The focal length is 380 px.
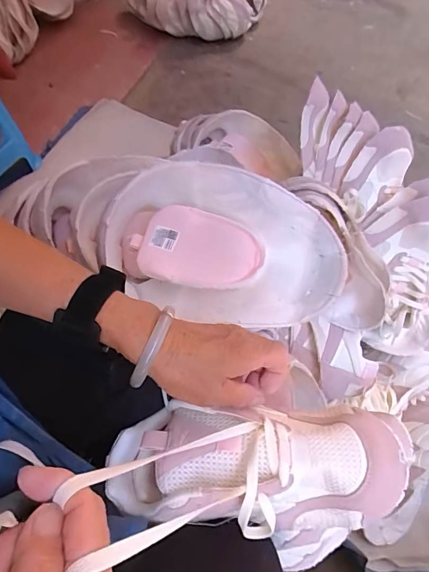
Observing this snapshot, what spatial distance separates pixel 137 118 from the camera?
109.8cm

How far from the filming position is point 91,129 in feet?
3.549

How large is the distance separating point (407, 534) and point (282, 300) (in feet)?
1.810

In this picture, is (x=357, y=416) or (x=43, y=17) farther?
(x=43, y=17)

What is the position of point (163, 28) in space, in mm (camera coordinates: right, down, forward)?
(-173, -877, 1301)

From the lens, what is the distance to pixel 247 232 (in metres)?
0.379

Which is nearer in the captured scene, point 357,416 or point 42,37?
point 357,416

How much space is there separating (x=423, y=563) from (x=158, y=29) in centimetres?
158.8

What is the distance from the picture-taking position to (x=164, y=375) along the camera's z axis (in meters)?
0.277

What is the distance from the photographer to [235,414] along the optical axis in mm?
319

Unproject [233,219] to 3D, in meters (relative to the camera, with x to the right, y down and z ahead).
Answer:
(0.019, -0.066, 0.383)

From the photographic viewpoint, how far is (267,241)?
1.228ft

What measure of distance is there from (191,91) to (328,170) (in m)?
0.821

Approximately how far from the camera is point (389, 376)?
0.652m

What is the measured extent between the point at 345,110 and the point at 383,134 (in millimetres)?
72

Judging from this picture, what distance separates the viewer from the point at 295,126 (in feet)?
3.623

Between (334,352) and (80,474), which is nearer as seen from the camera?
(80,474)

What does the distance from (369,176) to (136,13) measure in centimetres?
121.7

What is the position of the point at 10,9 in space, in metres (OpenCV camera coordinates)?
(-0.633, -0.858, 1.177)

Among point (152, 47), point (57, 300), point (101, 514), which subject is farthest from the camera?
point (152, 47)

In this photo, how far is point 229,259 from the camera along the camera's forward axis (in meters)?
0.376

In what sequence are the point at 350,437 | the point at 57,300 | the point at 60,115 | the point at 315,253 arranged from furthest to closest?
the point at 60,115 → the point at 315,253 → the point at 350,437 → the point at 57,300

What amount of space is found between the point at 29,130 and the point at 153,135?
1.237ft
